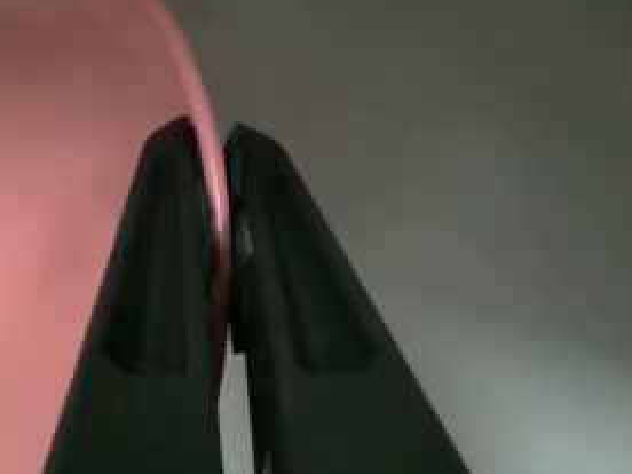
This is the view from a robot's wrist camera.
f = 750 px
Is the surface at column 14, row 124 further away from the camera than the surface at column 296, row 193?
Yes
dist the surface at column 296, row 193 to the surface at column 614, row 289, in inches? Tell me briefly.
Straight line: 8.7 inches.
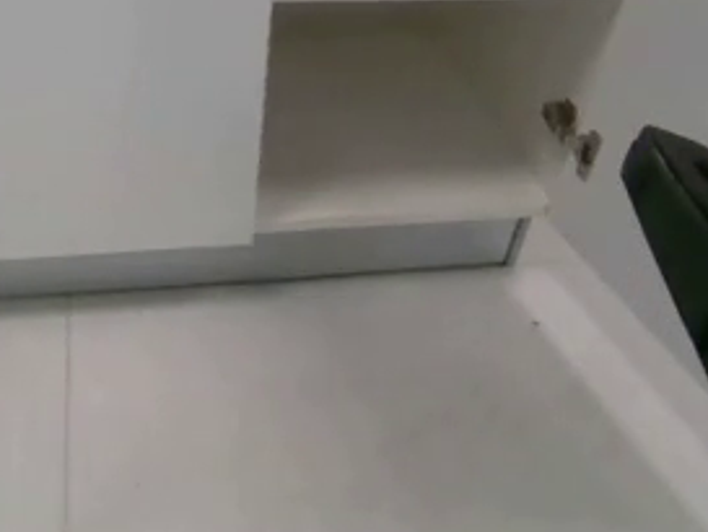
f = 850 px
Is the surface at column 600, row 400 further away from the camera than the surface at column 175, row 89?
Yes
dist the surface at column 444, row 406 to the surface at column 175, row 89, in inches? Tell me briefly.
Straight line: 18.0 inches.
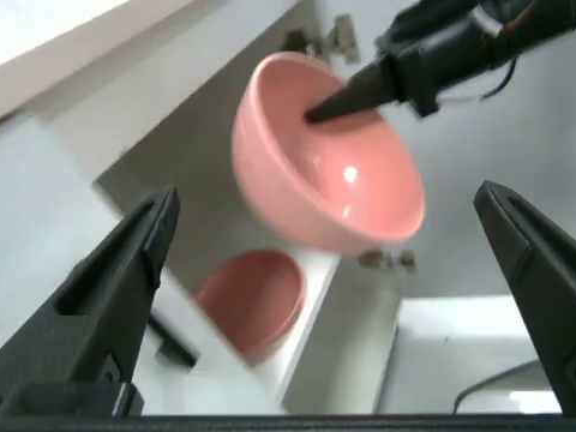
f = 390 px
Is the surface at column 337, row 397 further away from the camera than the surface at column 333, row 239?
Yes
dist the surface at column 333, row 239 to the surface at column 519, row 271, in inches? Tell me briefly.
Straight line: 6.0 inches.
